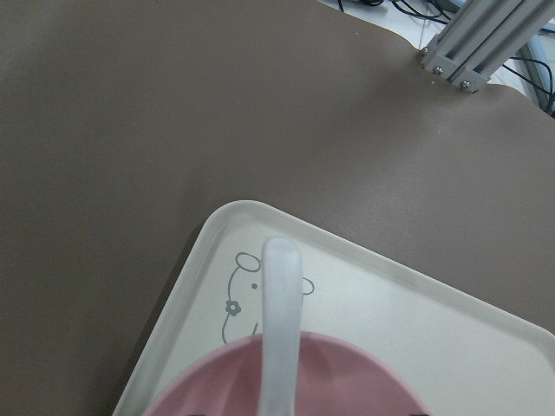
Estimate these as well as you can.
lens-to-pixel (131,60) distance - 32.6 cm
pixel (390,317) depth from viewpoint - 29.5 cm
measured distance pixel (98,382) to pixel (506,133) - 42.6 cm
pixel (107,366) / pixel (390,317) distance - 19.1 cm
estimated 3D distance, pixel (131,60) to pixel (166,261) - 17.2 cm
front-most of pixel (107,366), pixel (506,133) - pixel (107,366)
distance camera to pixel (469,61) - 39.7 cm
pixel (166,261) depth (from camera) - 26.7 cm
